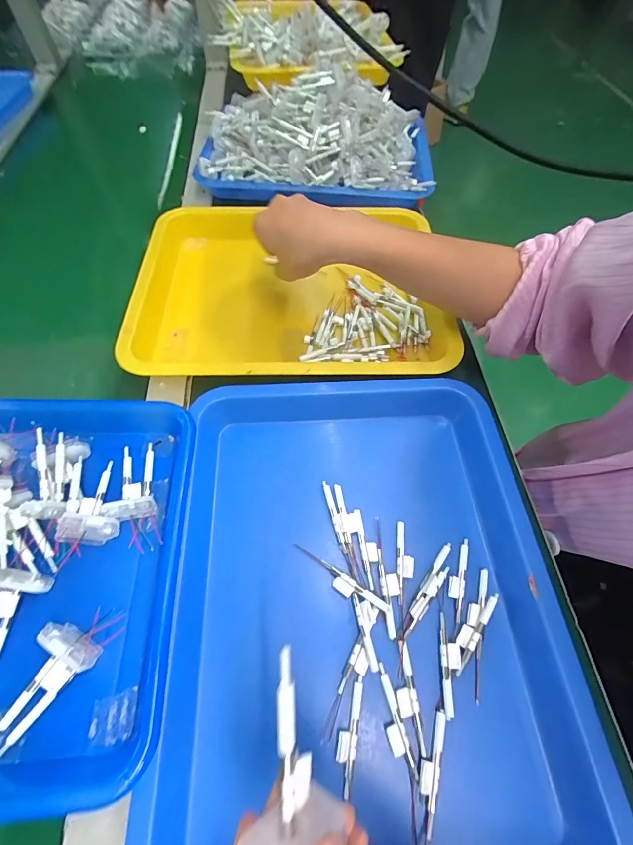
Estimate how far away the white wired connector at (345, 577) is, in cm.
27.6
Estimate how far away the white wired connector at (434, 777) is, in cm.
22.3
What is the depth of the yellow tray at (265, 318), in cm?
42.1
